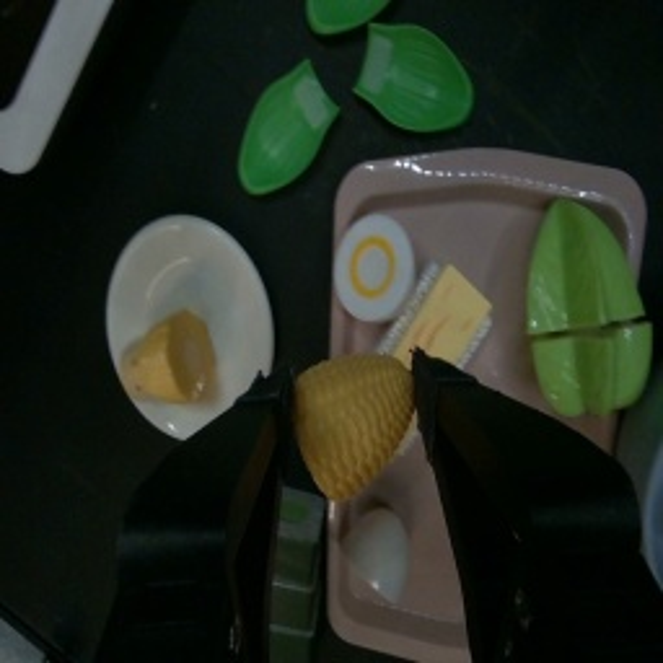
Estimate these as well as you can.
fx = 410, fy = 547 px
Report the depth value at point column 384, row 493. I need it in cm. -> Approximately 24.6 cm.
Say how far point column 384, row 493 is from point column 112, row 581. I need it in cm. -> Approximately 22.0 cm.
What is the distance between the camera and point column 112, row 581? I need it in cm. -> Approximately 30.7 cm.
